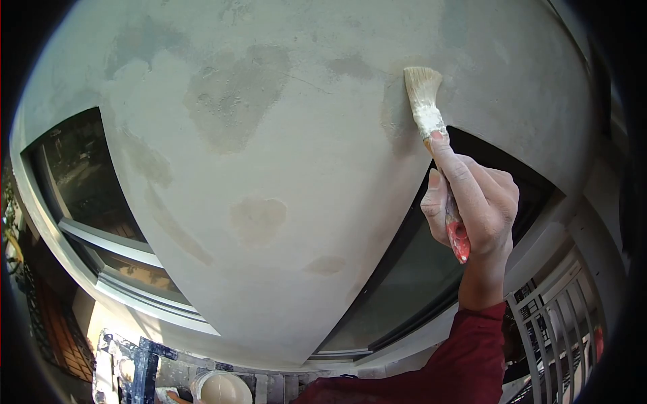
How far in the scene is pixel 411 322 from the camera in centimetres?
98.4

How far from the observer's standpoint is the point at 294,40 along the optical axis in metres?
0.138

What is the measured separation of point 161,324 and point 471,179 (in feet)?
4.776

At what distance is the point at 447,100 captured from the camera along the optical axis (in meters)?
0.170

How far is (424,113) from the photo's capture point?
0.162m

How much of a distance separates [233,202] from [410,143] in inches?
8.84

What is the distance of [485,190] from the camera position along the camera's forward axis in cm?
11.9

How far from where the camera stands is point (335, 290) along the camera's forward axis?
0.409 m

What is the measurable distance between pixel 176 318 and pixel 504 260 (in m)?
1.162

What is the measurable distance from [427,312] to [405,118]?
1.069 meters

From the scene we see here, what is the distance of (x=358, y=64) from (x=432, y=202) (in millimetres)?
138

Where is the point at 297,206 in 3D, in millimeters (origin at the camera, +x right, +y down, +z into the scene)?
(-29, -1, 259)

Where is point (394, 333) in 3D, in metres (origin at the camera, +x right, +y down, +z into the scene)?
(0.486, 0.826, 1.105)

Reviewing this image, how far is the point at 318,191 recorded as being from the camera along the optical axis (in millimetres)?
246

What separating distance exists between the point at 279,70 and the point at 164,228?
30.4 cm

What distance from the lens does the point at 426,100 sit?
6.36 inches

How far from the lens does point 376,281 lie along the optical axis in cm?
52.6

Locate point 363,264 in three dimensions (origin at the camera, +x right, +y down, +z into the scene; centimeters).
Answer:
(7.6, 10.1, 35.1)
